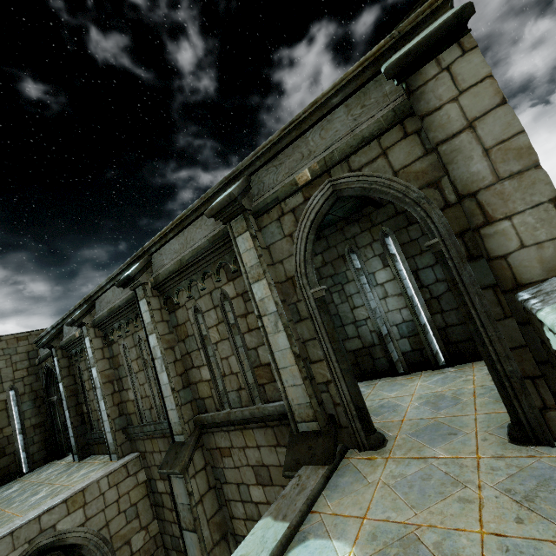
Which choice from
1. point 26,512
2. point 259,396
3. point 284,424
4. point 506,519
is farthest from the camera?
point 26,512

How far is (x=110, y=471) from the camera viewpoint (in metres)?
7.61

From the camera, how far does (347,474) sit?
12.3 ft

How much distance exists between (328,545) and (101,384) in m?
8.49

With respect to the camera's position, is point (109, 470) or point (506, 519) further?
point (109, 470)

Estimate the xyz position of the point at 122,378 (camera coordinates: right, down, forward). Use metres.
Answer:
(-4.87, 3.15, 8.73)

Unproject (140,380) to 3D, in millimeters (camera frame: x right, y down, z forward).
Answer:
(-4040, 2995, 8156)

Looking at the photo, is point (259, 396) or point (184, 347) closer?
point (259, 396)

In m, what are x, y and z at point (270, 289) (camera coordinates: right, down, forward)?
(-0.13, 0.20, 4.76)

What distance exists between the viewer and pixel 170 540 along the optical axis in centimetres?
766

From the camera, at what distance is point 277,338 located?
15.7 feet

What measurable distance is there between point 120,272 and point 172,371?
11.2 feet

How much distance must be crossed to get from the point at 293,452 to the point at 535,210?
4474 millimetres

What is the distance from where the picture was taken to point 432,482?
121 inches

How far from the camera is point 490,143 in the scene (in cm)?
288

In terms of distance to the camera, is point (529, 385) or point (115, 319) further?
point (115, 319)

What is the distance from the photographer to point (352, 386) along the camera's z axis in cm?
430

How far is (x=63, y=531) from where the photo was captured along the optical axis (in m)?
6.50

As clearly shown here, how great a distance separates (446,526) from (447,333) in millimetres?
4627

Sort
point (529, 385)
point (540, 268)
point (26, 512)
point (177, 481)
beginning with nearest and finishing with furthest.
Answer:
point (540, 268)
point (529, 385)
point (177, 481)
point (26, 512)

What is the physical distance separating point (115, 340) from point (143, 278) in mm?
3284

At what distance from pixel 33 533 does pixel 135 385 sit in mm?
3512

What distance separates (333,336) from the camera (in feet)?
14.5
